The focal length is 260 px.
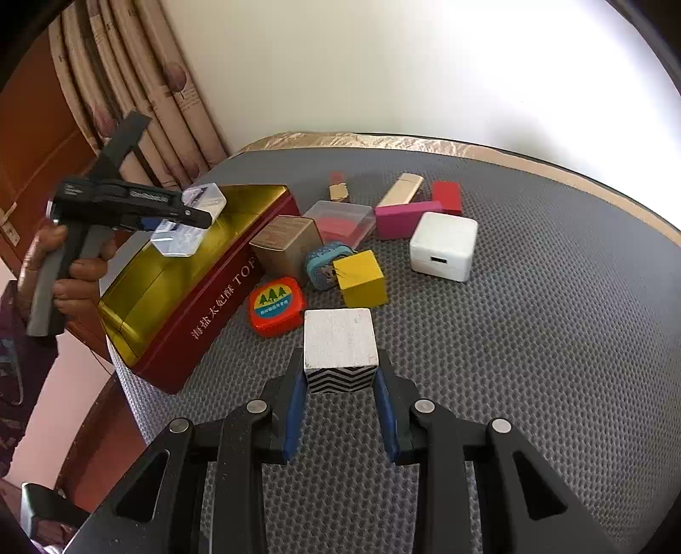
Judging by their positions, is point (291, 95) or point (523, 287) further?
point (291, 95)

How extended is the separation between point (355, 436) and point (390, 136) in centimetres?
45.7

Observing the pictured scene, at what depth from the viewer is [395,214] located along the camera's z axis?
0.224 metres

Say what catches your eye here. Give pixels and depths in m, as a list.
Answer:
- orange round-cornered tin (277, 306): 0.208 m
- grey counter (532, 341): 0.149 m
- yellow cube (361, 279): 0.184 m
- zigzag-sided white block (341, 350): 0.101 m

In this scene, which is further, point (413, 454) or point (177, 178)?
point (177, 178)

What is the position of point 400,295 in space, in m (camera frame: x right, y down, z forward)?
(0.048, 0.006, 0.204)

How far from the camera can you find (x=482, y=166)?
0.971ft

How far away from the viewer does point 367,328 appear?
108 millimetres

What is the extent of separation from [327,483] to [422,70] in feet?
1.771

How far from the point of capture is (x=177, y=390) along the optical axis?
0.638ft

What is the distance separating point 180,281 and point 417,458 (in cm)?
32.3

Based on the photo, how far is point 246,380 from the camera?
0.628 feet

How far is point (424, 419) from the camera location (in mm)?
68

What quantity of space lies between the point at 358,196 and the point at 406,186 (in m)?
0.069

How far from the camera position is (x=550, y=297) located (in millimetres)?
161

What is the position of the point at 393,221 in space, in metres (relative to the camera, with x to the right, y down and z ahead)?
(0.049, -0.060, 0.229)

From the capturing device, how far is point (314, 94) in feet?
1.562

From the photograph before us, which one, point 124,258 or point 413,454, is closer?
point 413,454
